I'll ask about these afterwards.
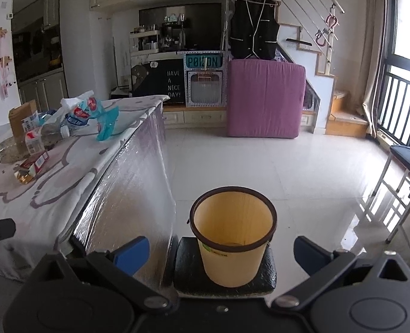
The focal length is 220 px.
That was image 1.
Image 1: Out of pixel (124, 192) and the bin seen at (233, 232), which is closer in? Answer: pixel (124, 192)
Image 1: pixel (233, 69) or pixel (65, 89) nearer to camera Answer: pixel (233, 69)
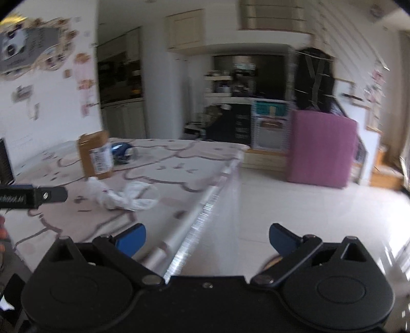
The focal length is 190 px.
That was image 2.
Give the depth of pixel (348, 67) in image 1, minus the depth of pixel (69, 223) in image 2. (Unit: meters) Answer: 1.88 metres
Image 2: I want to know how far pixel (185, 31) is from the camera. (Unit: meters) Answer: roughly 1.72 metres
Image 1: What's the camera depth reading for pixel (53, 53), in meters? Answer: roughly 2.05 metres
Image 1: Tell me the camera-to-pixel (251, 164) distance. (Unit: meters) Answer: roughly 1.77 metres
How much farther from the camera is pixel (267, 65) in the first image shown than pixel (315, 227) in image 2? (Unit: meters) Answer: 0.54 metres
